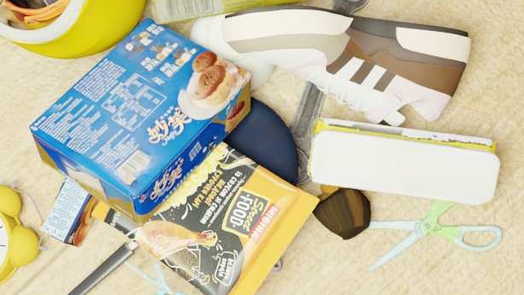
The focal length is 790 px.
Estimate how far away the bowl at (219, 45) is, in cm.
94.3
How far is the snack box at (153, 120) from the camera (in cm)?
88.2
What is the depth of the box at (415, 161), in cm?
90.7
